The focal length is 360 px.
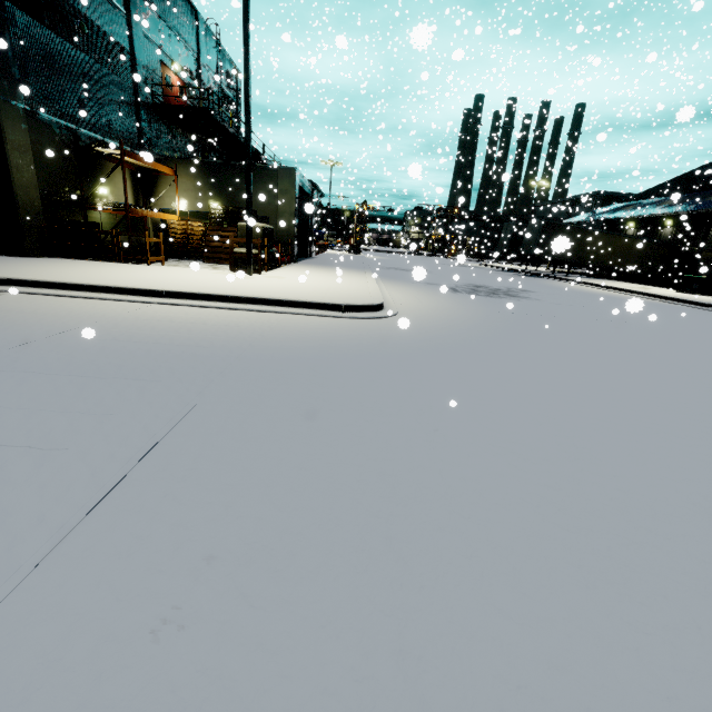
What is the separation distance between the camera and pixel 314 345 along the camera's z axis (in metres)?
5.97

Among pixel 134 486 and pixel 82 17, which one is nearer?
pixel 134 486

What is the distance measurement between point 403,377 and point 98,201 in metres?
18.3

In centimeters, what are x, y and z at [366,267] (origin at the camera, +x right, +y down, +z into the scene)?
(62, -521, 2098)

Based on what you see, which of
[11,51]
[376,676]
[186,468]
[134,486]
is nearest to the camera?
[376,676]

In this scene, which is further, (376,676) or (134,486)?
(134,486)

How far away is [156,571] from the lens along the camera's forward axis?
1853 millimetres

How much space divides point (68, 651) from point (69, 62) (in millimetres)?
20419

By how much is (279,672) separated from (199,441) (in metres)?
1.95

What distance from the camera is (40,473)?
8.14 ft

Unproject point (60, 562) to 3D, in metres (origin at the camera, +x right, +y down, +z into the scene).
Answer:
(-1.55, 1.08, 1.87)

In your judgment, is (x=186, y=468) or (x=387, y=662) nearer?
(x=387, y=662)

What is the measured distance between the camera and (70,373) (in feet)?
13.6

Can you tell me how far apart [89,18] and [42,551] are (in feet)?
71.7

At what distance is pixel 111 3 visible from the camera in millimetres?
15930

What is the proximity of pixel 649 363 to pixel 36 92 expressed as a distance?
20.2 m

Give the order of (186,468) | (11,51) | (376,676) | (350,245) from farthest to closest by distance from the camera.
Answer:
(350,245), (11,51), (186,468), (376,676)

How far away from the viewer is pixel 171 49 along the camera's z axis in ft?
69.5

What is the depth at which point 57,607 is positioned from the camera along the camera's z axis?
165cm

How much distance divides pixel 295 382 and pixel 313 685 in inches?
126

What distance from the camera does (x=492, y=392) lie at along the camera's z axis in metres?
4.61

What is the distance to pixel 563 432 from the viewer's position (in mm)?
3703

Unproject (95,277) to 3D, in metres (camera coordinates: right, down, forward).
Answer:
(-6.97, -2.09, 9.51)
